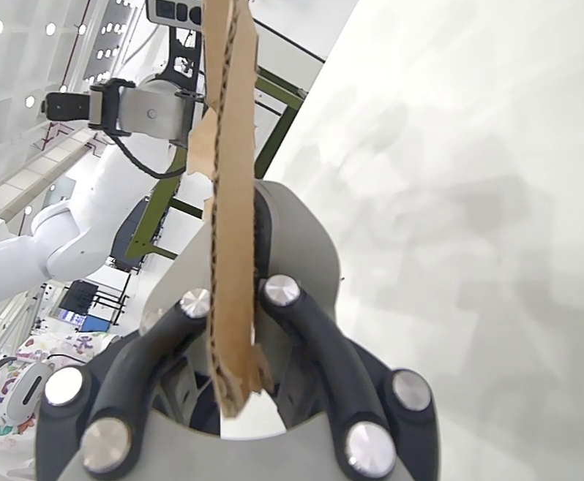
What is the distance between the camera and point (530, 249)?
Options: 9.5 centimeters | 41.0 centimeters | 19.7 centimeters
19.7 centimeters
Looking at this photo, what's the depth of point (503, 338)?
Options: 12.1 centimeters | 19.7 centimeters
19.7 centimeters
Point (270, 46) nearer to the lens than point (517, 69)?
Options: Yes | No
No
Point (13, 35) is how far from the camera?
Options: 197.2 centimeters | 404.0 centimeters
404.0 centimeters
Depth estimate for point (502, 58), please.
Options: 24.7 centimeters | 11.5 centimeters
24.7 centimeters
